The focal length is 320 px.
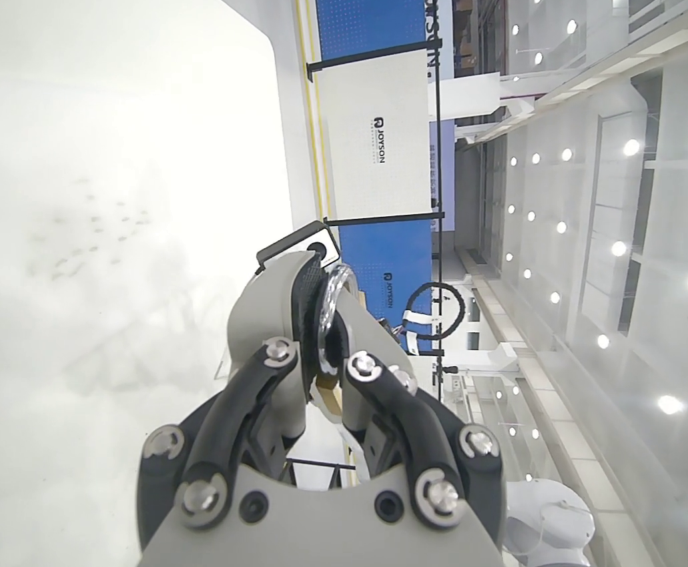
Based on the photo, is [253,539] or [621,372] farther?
[621,372]

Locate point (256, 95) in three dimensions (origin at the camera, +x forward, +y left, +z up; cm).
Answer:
(51.7, 14.5, 31.3)

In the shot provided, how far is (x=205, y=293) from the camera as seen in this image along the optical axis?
0.40 meters

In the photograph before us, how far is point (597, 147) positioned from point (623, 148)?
0.44 metres

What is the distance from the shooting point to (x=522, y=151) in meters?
6.21

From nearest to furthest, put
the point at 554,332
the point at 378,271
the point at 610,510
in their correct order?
the point at 378,271 < the point at 610,510 < the point at 554,332

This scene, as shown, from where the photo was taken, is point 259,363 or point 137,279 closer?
point 259,363

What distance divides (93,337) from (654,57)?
5261 millimetres

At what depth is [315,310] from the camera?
117 millimetres

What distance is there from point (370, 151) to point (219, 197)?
114.05 inches

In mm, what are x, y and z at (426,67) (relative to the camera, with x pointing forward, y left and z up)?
(2720, -705, 1857)

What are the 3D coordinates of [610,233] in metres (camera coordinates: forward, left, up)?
(4.531, -3.789, 0.707)

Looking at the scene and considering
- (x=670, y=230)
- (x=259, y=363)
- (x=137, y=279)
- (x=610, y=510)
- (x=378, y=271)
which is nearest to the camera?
(x=259, y=363)

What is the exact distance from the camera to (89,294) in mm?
243

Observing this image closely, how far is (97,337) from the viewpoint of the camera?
0.25 m

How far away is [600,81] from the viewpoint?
407.7 centimetres

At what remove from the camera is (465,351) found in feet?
20.94

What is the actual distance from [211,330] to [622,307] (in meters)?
5.69

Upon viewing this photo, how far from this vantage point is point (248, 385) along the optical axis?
0.08 metres

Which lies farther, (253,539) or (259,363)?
(259,363)

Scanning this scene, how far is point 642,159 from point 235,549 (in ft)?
18.46

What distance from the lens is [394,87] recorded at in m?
2.82

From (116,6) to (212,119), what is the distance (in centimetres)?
15.5
